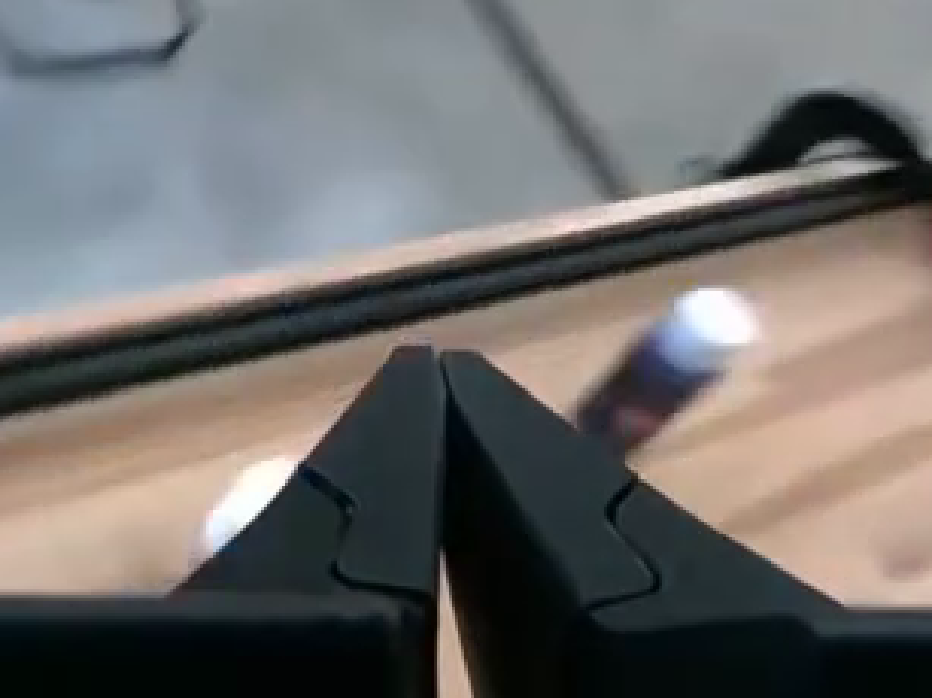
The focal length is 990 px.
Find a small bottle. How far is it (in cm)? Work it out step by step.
Position in the image: (687, 347)
Edge pixels: (637, 339), (693, 395)
Size in pixels = sqrt((693 - 637)^2 + (395 - 339)^2) = 79 px
Real size: about 3.0 cm
Depth = focal length * real size / size in pixels = 990 * 3.0 / 79 = 37.6 cm
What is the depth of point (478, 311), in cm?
46.9
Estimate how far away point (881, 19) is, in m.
2.53
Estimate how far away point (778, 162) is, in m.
0.62
